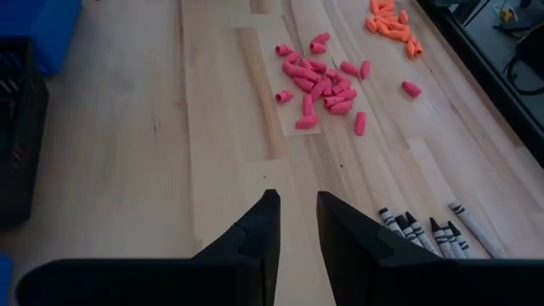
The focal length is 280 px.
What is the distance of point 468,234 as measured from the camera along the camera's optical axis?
0.259 metres

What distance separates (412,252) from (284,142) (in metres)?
0.223

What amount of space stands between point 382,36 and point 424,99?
0.122 meters

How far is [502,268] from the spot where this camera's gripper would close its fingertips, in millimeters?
76

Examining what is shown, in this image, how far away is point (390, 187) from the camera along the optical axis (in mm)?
273

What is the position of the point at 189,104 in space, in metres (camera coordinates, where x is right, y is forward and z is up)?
(-0.088, 0.287, 0.051)

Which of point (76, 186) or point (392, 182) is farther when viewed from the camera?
point (392, 182)

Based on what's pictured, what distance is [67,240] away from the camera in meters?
0.206

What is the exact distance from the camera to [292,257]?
0.738 feet

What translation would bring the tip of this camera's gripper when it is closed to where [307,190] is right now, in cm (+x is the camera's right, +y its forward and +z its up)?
(1.9, 14.8, -1.6)

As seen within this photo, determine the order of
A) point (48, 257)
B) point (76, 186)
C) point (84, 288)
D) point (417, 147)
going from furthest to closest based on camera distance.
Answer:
1. point (417, 147)
2. point (76, 186)
3. point (48, 257)
4. point (84, 288)

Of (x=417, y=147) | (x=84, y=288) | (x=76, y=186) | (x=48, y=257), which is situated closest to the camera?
(x=84, y=288)

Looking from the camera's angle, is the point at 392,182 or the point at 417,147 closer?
the point at 392,182

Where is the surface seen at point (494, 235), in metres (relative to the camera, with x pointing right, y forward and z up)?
(0.210, 0.263, -0.078)

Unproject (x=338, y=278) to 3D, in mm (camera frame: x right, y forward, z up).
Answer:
(19, 84, -38)

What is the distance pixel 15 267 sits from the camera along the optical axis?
193 mm

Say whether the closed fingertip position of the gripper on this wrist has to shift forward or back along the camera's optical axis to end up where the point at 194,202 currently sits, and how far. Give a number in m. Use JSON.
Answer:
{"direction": "forward", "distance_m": 0.127}

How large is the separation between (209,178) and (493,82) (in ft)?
1.246

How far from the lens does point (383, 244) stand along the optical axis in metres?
0.065

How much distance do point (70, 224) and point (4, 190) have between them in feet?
0.161

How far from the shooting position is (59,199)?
22.0 centimetres

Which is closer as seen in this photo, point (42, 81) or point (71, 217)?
point (71, 217)

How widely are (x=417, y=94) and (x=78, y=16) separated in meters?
0.422

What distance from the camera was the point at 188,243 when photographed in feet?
0.716

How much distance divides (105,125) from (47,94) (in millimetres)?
59

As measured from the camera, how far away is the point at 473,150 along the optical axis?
0.315 metres

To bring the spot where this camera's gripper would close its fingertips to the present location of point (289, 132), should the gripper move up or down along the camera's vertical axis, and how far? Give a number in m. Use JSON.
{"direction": "up", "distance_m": 0.041}
